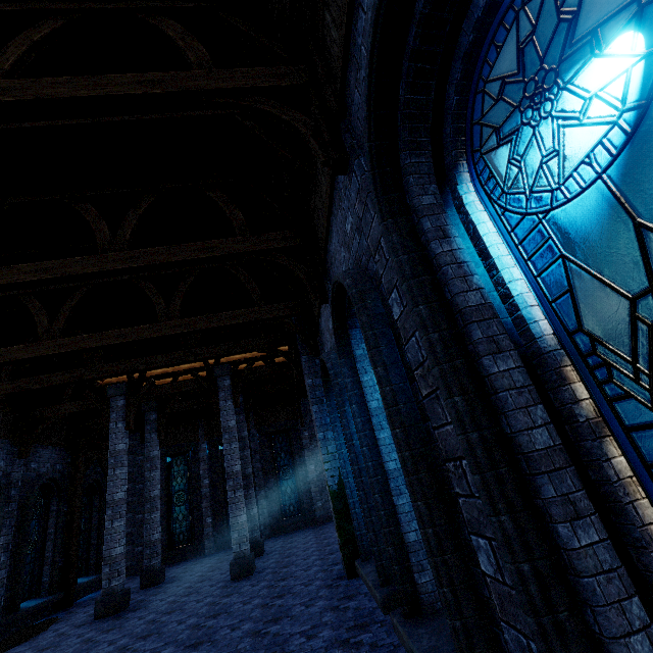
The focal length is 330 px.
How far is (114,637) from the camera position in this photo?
7.80 metres

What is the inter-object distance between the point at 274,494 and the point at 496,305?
19.7 meters

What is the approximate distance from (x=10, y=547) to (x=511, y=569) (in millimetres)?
15949

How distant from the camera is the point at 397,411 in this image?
9.97 ft

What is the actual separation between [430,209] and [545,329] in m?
1.06

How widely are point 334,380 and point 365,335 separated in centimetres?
302

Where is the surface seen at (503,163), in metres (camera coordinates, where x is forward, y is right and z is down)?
(2.03, 1.10, -1.01)

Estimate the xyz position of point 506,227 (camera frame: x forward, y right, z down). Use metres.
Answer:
(2.10, 1.16, -0.64)

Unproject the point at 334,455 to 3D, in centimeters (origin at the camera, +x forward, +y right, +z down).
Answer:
(885, 21, 350)

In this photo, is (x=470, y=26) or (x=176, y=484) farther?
(x=176, y=484)

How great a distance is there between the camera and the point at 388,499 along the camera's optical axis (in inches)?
168

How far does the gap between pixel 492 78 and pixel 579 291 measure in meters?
1.41

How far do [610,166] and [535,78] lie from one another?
69cm

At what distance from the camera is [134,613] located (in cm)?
941

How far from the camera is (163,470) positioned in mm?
18828

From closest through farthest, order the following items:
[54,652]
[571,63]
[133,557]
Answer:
[571,63], [54,652], [133,557]

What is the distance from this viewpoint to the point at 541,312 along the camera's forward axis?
1.94m

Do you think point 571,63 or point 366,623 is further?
point 366,623

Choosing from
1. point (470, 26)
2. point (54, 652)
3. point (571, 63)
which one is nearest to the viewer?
point (571, 63)

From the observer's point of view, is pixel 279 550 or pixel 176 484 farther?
pixel 176 484

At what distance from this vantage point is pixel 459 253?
2123mm

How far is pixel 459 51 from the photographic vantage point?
210cm

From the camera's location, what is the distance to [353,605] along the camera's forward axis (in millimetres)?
6203
